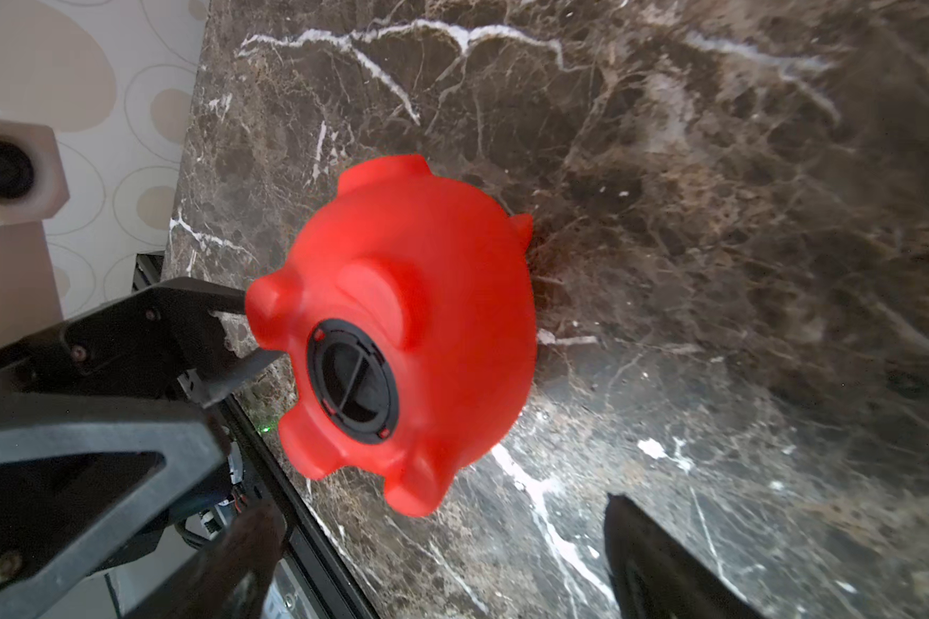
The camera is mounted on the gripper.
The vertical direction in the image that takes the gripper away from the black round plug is down.
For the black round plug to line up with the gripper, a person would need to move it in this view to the right.
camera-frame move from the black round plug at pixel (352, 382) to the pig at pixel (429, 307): 3 cm right, 2 cm up and 2 cm back
